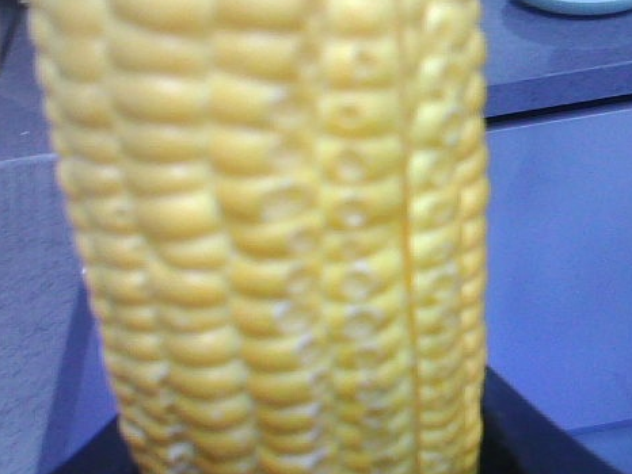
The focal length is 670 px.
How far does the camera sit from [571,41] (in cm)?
76.4

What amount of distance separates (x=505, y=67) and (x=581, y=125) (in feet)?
0.383

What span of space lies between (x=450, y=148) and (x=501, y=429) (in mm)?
39

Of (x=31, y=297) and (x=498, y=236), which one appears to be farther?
(x=498, y=236)

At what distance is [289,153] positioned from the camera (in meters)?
0.070

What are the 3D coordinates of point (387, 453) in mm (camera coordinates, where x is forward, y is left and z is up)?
(85, -9, -27)

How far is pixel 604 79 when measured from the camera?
72.9 centimetres

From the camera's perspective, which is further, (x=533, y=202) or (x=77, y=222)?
(x=533, y=202)

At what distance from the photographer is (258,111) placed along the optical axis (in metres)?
0.068

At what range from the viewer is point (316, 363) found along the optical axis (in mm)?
79

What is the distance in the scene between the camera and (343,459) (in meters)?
0.085

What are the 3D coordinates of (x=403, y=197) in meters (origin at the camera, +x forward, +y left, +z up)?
(0.075, -0.010, 0.004)

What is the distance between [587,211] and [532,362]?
0.299m

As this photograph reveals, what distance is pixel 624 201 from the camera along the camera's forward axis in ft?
2.783

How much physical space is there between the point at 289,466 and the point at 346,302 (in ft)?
0.077

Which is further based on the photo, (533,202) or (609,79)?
(533,202)

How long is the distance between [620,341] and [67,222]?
841 mm

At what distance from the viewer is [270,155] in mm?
69

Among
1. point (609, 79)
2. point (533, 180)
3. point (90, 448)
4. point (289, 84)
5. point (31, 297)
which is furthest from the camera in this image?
point (533, 180)

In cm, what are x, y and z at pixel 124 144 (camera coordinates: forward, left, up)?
(7.1, 2.0, 1.0)

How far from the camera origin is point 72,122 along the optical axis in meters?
0.073

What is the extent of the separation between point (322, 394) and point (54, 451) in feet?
1.313

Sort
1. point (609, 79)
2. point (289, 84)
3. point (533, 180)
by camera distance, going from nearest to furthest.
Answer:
1. point (289, 84)
2. point (609, 79)
3. point (533, 180)
